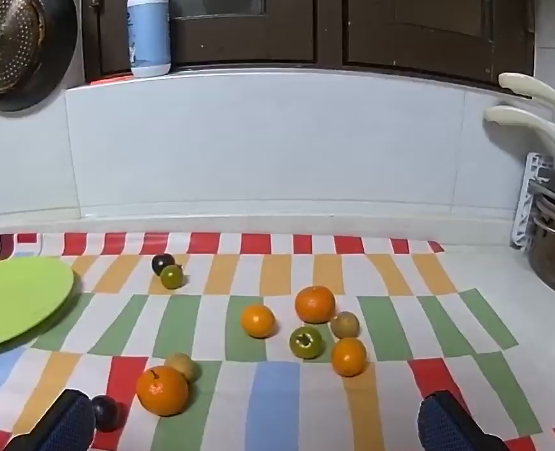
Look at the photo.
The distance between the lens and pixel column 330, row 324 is 15 inches.
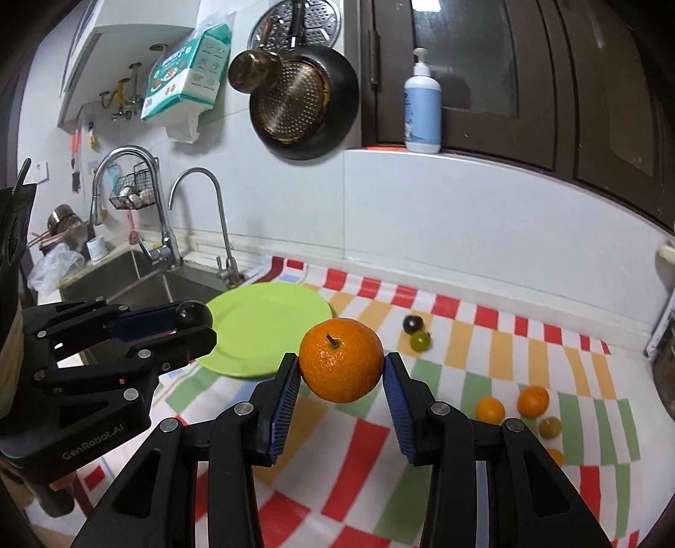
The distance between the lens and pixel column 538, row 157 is 12 inches.
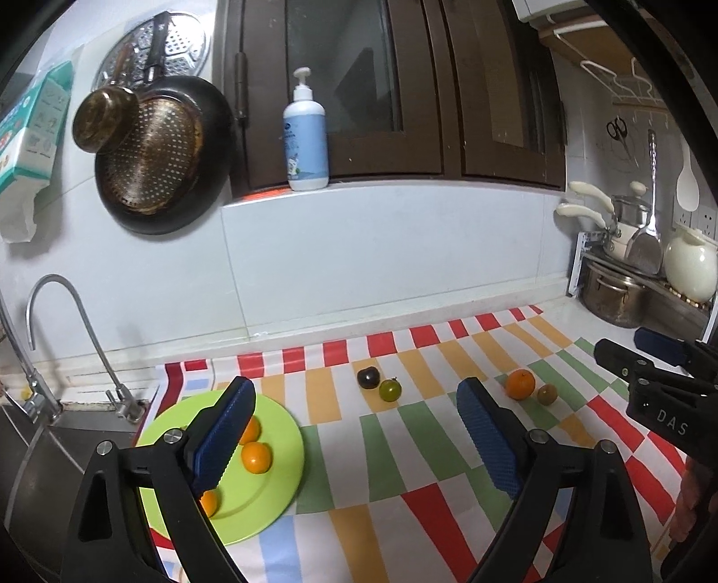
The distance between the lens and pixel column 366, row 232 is 15 inches.
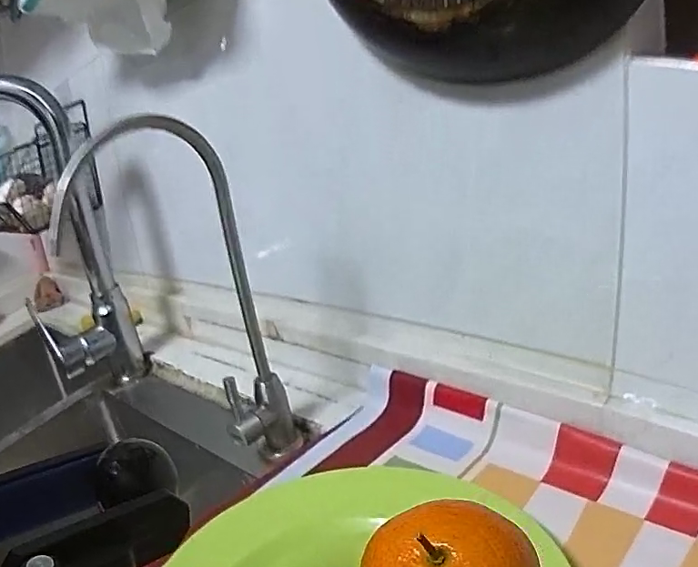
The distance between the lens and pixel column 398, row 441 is 15 inches.
